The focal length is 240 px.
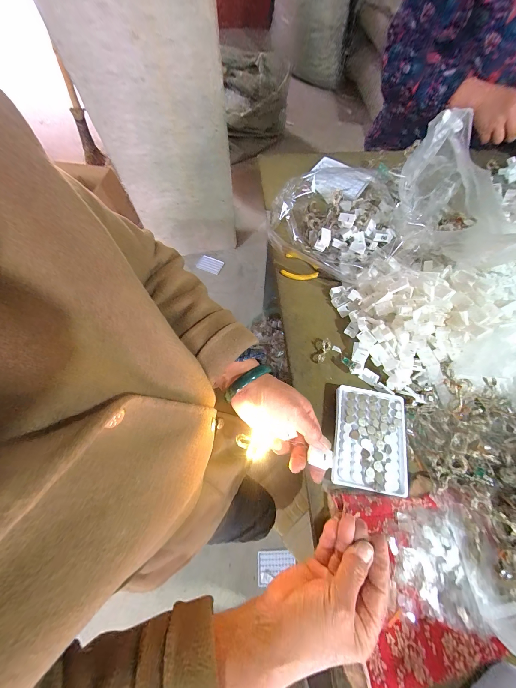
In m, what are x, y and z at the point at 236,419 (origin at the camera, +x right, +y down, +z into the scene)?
(-0.034, 0.119, 0.387)

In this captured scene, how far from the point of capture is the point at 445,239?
14.53 inches

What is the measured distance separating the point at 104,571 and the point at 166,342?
6.06 inches

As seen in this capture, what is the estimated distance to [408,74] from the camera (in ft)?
1.869

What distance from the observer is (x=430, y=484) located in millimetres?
319

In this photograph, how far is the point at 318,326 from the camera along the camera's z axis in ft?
1.377

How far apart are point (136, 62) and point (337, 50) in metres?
1.136

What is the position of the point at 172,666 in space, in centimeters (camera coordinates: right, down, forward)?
(-6.7, 25.3, 19.1)

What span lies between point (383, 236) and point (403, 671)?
547 millimetres

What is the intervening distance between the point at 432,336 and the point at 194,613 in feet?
1.445

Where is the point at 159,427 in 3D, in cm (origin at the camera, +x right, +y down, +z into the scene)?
(-8.3, 7.1, 20.6)

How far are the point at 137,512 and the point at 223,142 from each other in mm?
1075

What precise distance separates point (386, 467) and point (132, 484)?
30.2 centimetres

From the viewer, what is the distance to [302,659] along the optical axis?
0.619 ft

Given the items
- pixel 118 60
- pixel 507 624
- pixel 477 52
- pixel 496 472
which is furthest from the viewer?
pixel 118 60

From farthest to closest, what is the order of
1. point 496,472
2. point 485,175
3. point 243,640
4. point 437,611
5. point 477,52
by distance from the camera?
point 477,52 → point 485,175 → point 496,472 → point 437,611 → point 243,640

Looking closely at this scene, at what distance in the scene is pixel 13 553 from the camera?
125mm

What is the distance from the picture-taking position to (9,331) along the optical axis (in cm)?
12.3

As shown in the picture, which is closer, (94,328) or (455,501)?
(94,328)

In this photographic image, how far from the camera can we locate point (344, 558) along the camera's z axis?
0.765 ft

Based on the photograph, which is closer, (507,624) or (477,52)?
(507,624)

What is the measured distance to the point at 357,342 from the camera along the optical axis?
1.295 ft

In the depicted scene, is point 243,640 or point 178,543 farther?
point 178,543
